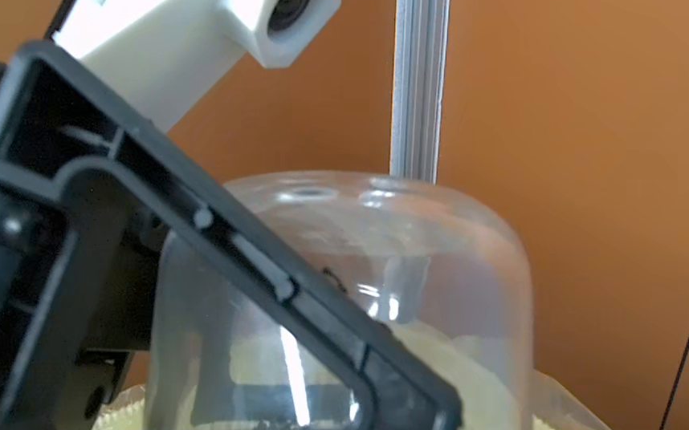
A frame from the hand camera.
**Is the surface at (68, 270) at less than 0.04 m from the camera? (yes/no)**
no

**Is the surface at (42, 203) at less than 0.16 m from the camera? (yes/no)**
yes

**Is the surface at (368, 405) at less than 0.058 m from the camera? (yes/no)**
no

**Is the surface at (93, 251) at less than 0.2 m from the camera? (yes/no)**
yes

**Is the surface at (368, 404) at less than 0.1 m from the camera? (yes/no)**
yes

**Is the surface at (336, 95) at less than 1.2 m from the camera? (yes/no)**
yes

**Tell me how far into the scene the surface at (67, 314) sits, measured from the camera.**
0.084 m

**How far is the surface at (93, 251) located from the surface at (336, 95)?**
0.549 m

